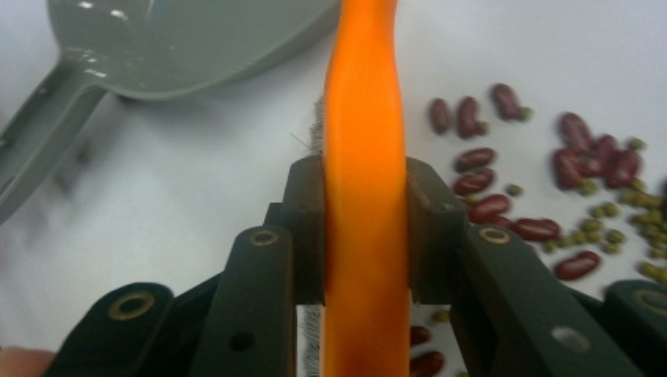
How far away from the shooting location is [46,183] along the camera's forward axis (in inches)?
8.04

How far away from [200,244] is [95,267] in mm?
68

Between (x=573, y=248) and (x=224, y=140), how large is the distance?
159 mm

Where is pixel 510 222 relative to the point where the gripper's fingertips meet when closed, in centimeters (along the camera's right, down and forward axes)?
(5.9, 0.4, 1.8)

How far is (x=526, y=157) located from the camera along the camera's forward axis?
13.3 cm

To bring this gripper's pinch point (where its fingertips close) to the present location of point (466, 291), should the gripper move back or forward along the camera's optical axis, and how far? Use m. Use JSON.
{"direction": "back", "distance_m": 0.041}

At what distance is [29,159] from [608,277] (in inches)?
9.92

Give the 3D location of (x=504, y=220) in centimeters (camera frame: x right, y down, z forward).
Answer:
(6.6, 1.2, 13.1)

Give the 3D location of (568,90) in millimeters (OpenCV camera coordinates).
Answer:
(93, -39, 133)

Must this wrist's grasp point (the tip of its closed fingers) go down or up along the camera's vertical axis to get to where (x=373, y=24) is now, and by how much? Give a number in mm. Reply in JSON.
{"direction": "up", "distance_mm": 47}

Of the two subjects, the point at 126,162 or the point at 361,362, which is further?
the point at 126,162

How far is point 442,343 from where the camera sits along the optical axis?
13.1 centimetres

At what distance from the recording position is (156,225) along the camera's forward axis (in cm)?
17.7

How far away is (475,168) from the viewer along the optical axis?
137mm

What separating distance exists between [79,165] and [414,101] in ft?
0.633

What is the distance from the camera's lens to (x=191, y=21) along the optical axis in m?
0.190

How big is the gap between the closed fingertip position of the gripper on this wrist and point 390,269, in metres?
0.034

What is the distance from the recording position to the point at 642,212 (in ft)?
0.392

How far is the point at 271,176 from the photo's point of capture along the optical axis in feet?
0.535

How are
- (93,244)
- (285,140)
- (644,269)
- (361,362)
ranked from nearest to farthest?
(361,362) < (644,269) < (285,140) < (93,244)

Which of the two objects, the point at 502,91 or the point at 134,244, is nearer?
the point at 502,91

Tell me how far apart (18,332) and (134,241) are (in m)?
0.091

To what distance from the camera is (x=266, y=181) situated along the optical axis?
6.44 inches

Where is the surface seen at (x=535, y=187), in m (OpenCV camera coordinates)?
(0.078, -0.001, 0.131)

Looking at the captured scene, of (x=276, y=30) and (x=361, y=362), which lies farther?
(x=276, y=30)

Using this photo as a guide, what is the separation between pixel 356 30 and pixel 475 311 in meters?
0.066

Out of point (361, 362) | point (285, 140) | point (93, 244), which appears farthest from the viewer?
point (93, 244)
